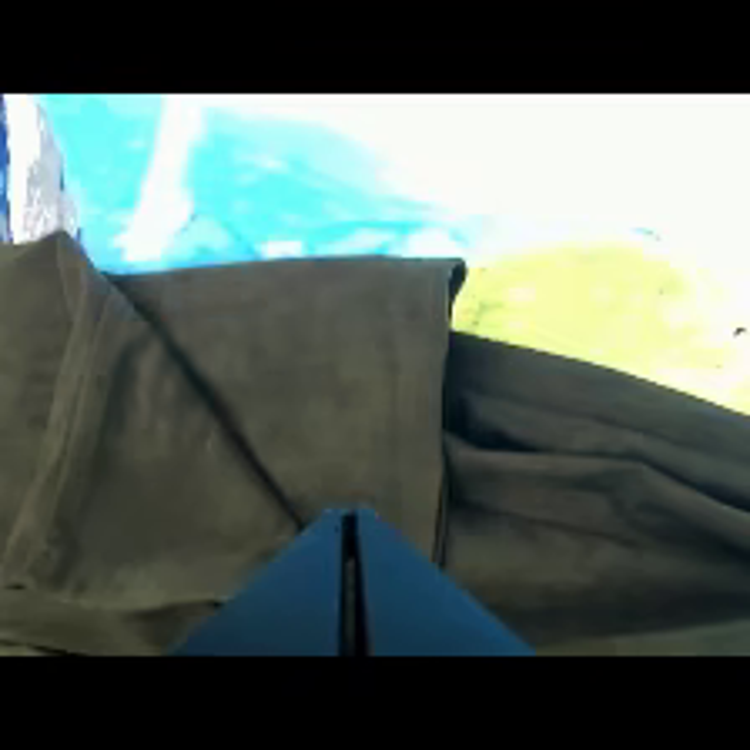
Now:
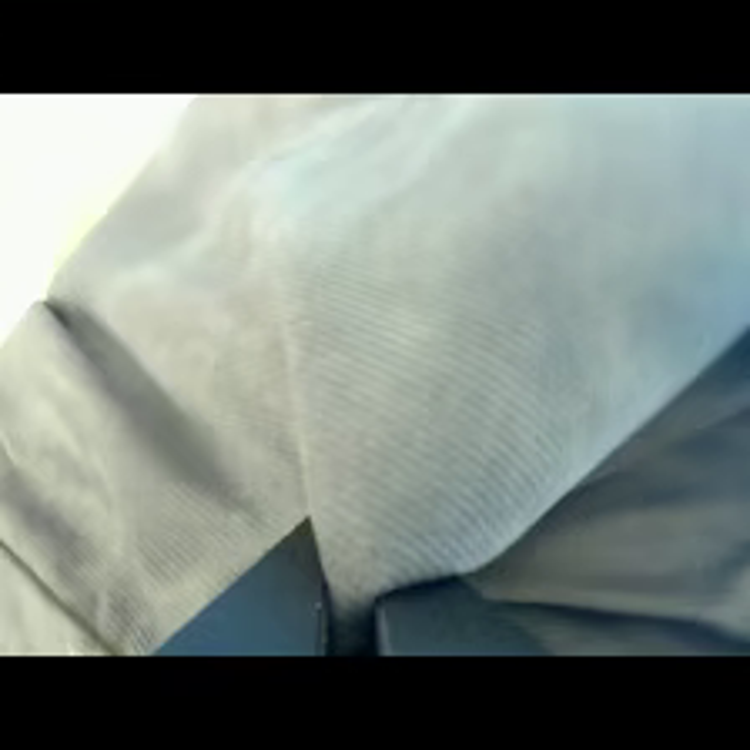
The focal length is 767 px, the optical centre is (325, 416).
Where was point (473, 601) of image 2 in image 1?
on the gripper
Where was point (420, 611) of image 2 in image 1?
on the gripper
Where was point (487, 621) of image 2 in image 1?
on the gripper
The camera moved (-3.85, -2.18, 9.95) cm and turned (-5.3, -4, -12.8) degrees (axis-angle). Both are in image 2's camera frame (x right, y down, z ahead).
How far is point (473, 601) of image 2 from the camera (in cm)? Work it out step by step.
Same point in image 1: it moves with the camera, so can't triangulate
Depth by eye ~ 13.1 cm
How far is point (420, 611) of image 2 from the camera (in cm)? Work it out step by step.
Same point in image 1: it moves with the camera, so can't triangulate
Depth by eye ~ 13.4 cm
